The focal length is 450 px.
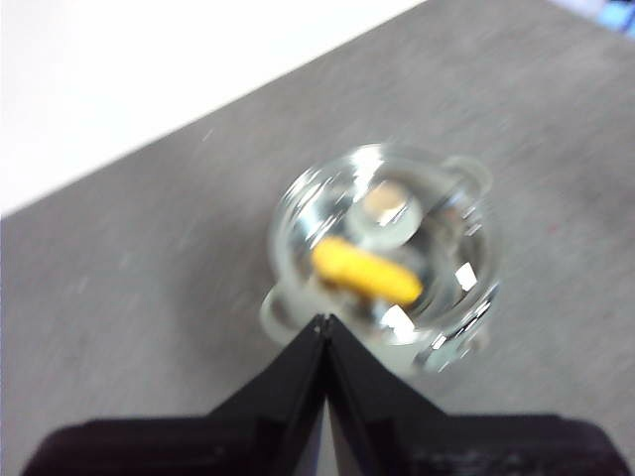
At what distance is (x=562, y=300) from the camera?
22.44 inches

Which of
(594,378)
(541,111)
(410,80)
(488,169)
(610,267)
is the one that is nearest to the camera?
(594,378)

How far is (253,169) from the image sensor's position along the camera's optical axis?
72.1cm

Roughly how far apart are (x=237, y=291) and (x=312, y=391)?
529 millimetres

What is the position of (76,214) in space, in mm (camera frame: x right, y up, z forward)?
(-382, 37, 697)

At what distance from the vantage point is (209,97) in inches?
30.15

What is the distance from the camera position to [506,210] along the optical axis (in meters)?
0.648

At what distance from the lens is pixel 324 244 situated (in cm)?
54.6

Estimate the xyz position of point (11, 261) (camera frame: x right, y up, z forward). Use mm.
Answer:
(-458, -33, 661)

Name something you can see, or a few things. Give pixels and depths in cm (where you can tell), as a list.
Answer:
- corn [365, 271]: 51.9 cm
- glass lid [385, 220]

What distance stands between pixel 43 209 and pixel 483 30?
33.16 inches

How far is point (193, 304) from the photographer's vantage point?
1.984ft

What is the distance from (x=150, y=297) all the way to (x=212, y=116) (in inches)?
13.60

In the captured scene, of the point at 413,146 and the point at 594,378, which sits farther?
the point at 413,146

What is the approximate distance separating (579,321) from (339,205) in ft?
1.071

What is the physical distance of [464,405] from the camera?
0.512 m

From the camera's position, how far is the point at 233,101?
0.805 m

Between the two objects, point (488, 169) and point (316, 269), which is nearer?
point (316, 269)
